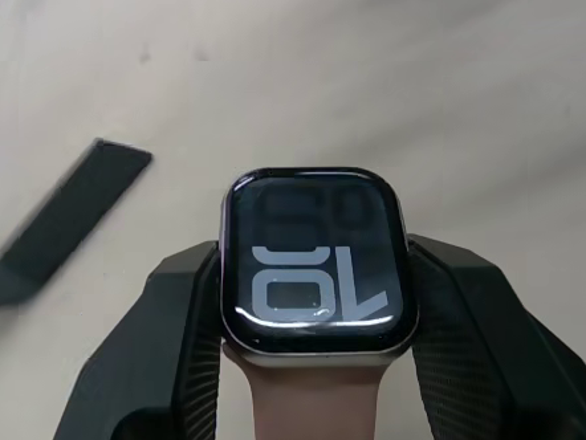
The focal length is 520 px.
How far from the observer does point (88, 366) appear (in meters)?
0.065

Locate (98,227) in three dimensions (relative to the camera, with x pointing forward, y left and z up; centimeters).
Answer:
(29.5, 11.2, -0.4)

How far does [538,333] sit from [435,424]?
25 millimetres

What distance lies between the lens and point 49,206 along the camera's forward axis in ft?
1.077

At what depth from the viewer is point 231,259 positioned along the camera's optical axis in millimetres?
91

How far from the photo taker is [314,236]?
93 millimetres

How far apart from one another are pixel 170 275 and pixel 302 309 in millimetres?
22

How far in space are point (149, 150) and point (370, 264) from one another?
261 mm

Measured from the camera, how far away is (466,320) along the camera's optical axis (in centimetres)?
7.0

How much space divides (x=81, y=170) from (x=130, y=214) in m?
0.074

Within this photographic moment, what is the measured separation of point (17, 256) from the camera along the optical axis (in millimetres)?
307

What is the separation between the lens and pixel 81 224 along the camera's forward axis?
0.991ft

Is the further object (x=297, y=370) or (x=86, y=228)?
(x=86, y=228)

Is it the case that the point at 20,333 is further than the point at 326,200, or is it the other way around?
the point at 20,333

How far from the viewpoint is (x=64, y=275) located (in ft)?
0.919

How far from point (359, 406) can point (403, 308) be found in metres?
0.019

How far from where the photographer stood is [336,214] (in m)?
0.096

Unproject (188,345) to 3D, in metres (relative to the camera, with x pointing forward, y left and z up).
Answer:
(0.066, 0.013, -0.016)

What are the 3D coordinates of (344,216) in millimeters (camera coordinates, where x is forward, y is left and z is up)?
(96, -9, 1)

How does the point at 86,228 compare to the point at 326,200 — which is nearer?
the point at 326,200

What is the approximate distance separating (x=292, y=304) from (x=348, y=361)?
0.041 ft
